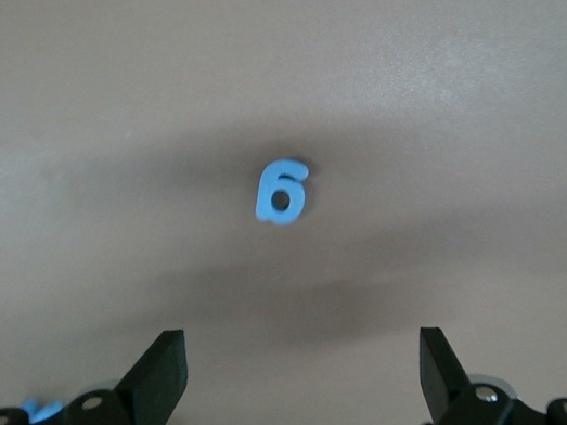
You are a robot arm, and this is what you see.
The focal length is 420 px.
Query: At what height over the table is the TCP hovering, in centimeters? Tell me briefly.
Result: The tips are 6.0 cm up.
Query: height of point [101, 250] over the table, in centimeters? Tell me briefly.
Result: It's 0.0 cm up.
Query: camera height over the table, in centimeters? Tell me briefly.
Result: The camera is at 21.2 cm.
